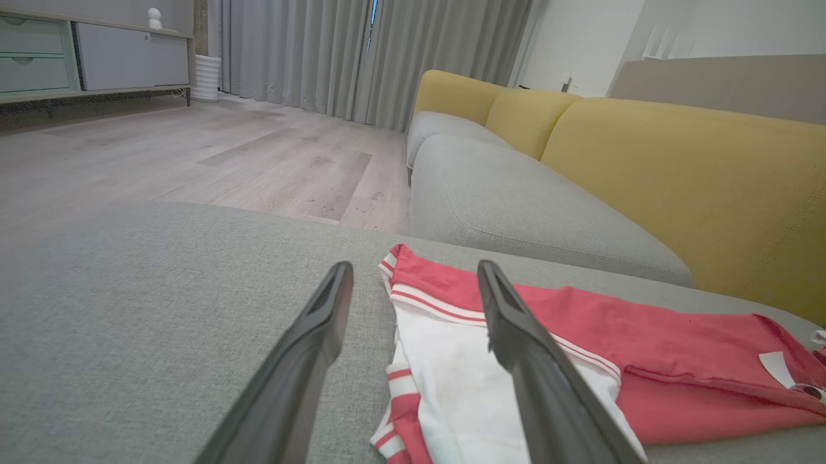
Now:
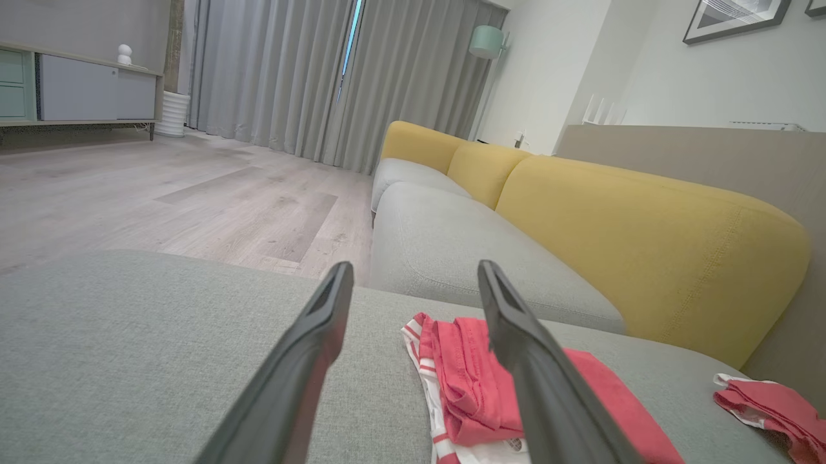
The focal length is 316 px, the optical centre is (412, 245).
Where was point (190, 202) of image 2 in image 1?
[231, 164]
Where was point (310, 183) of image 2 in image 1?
[343, 142]
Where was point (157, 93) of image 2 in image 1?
[189, 56]
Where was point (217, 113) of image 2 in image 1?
[248, 74]
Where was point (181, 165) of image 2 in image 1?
[218, 129]
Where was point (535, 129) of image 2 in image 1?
[585, 69]
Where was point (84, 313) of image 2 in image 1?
[138, 260]
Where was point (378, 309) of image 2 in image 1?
[434, 257]
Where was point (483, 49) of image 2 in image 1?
out of view
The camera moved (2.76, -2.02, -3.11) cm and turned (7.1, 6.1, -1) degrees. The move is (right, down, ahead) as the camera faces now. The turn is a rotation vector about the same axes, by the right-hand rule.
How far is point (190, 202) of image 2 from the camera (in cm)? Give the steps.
In image 1: (231, 164)
Lens distortion: small
With the camera's turn undone = (231, 164) rotated by (-7.1, -6.1, 1) degrees = (190, 197)
Parallax in y = 197 - 202 = -5 px, too small to triangulate
Depth by eye ≈ 147.0 cm
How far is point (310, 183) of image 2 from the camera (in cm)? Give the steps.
In image 1: (343, 142)
Lens distortion: small
With the camera's turn undone = (343, 142) rotated by (-7.1, -6.1, 1) degrees = (311, 180)
Parallax in y = 180 - 183 = -3 px, too small to triangulate
Depth by eye ≈ 248.7 cm
